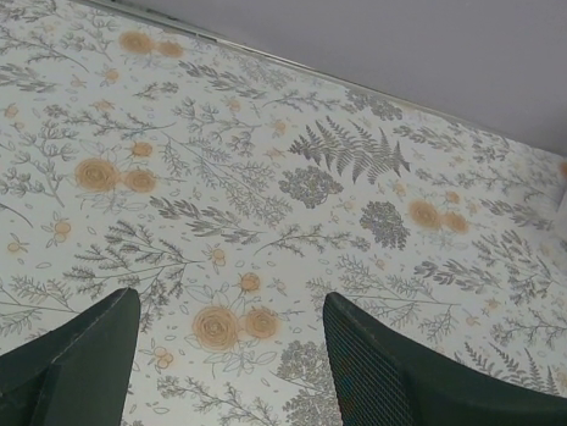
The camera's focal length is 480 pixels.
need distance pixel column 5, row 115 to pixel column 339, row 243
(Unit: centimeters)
Roughly 34.8 centimeters.

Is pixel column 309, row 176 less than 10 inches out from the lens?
No

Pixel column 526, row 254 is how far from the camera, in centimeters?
I'd say 58.3 centimeters.

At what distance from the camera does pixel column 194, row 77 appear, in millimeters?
Roughly 554 millimeters.

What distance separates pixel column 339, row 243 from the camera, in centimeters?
The depth is 49.1 centimeters.

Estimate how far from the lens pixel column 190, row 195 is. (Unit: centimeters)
Maybe 45.8 centimeters.

